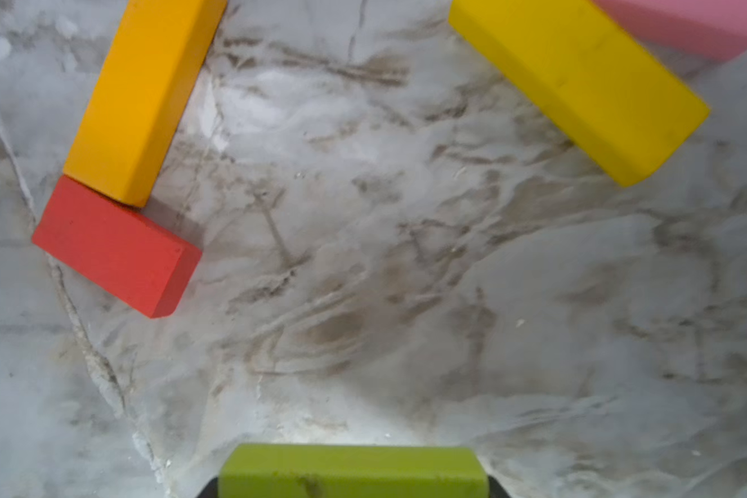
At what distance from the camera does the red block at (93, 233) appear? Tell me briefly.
About 15 centimetres.
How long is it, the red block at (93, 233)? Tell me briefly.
6 centimetres, roughly.
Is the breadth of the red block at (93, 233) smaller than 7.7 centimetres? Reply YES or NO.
YES
